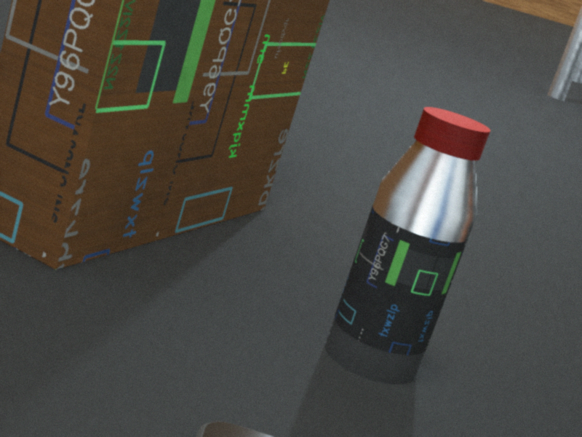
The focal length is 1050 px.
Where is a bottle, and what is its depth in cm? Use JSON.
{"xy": [409, 251], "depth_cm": 44.5}
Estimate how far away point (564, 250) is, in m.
0.78
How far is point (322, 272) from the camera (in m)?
0.57
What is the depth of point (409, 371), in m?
0.47
